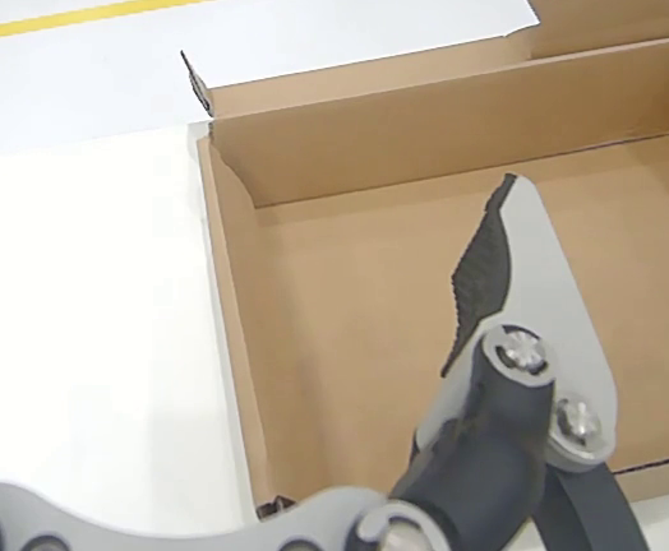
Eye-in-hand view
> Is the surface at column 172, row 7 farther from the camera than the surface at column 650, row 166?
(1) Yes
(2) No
(1) Yes
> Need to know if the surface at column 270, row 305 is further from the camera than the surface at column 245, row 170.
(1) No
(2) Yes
(1) No
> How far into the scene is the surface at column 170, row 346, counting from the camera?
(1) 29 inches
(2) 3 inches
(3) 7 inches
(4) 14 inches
(4) 14 inches
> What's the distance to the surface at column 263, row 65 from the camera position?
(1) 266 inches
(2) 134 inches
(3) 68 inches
(3) 68 inches
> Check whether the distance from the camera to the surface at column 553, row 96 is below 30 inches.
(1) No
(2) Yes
(2) Yes
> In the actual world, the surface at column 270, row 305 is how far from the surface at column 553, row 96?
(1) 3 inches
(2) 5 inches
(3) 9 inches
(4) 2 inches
(3) 9 inches
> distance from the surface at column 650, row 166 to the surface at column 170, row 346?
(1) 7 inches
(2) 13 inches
(2) 13 inches
